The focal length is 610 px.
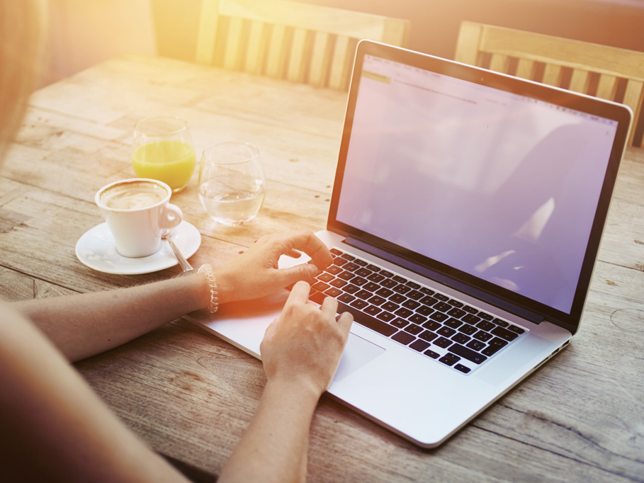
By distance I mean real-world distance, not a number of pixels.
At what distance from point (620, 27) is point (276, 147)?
4.81 feet

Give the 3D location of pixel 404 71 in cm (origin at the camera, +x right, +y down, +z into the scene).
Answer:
(12, -25, 89)

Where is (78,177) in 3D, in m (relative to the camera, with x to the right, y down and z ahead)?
(-0.50, -0.13, 1.20)

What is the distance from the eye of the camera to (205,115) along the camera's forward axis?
1474mm

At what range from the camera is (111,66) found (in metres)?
1.75

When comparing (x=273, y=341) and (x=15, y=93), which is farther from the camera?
(x=273, y=341)

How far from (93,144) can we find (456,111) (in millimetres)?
841

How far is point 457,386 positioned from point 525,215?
0.82 ft

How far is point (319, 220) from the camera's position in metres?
1.10

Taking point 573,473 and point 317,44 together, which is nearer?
point 573,473

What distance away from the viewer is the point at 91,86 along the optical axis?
1.62 metres

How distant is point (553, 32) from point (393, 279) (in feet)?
5.40

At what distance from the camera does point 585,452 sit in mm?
657

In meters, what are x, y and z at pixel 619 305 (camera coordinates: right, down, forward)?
(0.43, 0.09, 0.91)

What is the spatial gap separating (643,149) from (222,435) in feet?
3.96

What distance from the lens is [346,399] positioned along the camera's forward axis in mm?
691

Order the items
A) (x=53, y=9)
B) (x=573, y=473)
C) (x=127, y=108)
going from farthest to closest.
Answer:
(x=53, y=9) > (x=127, y=108) > (x=573, y=473)

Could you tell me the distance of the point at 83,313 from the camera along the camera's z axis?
0.77 m

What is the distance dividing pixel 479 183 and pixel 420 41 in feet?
5.53

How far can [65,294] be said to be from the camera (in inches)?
33.9

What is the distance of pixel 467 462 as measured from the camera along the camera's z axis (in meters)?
0.64

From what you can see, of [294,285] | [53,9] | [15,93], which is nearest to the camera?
[15,93]

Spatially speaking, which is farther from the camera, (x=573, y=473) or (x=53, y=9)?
(x=53, y=9)
